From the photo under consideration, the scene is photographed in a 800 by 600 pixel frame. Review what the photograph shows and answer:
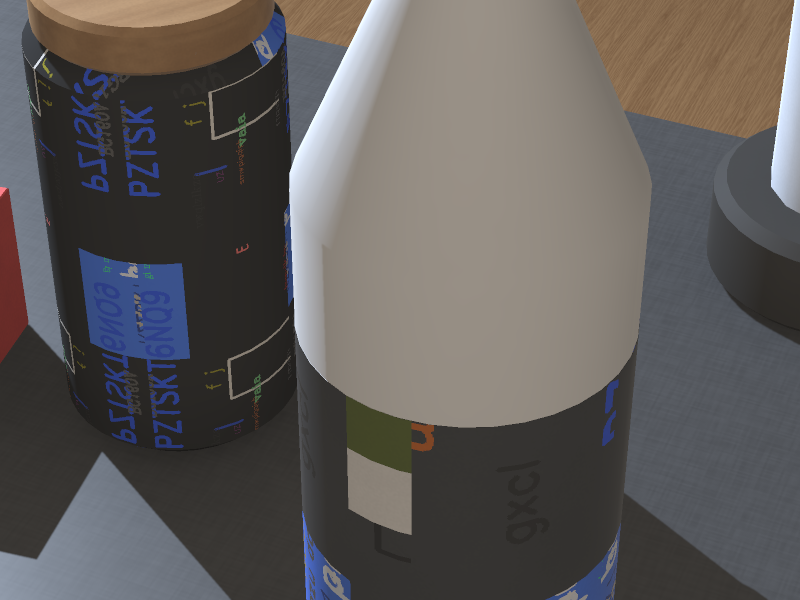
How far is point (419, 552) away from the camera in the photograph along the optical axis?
0.435 meters

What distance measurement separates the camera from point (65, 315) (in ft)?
1.994

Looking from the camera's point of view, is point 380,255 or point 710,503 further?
point 710,503

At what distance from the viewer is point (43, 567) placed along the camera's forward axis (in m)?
0.587

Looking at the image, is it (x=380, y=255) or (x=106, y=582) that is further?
(x=106, y=582)

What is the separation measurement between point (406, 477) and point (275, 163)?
7.01 inches

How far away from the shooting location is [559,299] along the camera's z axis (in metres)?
0.394

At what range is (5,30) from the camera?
831mm

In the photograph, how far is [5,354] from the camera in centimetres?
66.2

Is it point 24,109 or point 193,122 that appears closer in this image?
point 193,122

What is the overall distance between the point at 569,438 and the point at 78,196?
0.665 feet

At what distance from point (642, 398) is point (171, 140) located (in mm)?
188

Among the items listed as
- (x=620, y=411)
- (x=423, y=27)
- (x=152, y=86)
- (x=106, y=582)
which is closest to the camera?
(x=423, y=27)

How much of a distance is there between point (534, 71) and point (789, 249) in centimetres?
29.4

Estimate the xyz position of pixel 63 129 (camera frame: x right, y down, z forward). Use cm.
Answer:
(-9.4, -4.7, 55.5)

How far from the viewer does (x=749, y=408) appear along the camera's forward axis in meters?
0.642

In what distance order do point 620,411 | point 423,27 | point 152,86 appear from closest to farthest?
point 423,27 < point 620,411 < point 152,86

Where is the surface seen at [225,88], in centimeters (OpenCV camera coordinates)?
(-4.8, -5.8, 54.6)

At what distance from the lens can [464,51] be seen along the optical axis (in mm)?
376

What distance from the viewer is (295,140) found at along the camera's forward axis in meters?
0.765

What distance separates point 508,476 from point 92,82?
0.619 feet

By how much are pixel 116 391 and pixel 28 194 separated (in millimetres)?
154

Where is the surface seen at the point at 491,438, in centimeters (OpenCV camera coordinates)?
(1.9, 2.9, 41.2)
